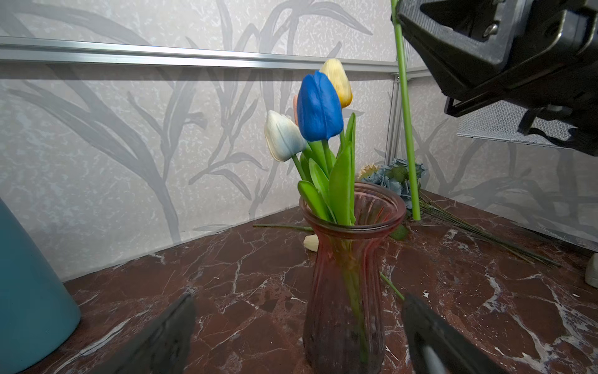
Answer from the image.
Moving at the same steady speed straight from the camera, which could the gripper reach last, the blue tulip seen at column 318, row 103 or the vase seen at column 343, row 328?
the vase

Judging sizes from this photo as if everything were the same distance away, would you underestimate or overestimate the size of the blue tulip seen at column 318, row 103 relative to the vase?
overestimate

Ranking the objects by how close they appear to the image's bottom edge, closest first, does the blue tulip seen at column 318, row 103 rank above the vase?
no

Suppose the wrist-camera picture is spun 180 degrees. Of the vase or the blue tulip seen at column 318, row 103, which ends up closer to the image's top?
the vase

